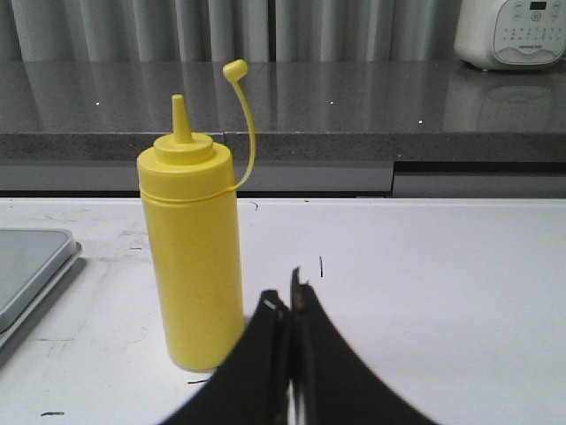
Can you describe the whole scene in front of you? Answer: A yellow squeeze bottle stands on a white surface, with part of a flat grey object at the left edge. Behind it is a dark, shiny countertop with part of a white appliance at the top right. The dark tip of my gripper reaches in from the bottom.
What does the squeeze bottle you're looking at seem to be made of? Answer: Plastic
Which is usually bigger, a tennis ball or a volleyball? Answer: A volleyball
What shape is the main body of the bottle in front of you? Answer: It is roughly a tall, upright cylinder.
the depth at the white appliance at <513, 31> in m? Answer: Close to 0.849 metres.
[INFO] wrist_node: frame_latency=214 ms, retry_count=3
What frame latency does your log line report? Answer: The log line reports a frame latency of 214 ms.
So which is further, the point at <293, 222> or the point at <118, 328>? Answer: It would be the point at <293, 222>.
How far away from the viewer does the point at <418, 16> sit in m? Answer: I'd say 1.087 metres.
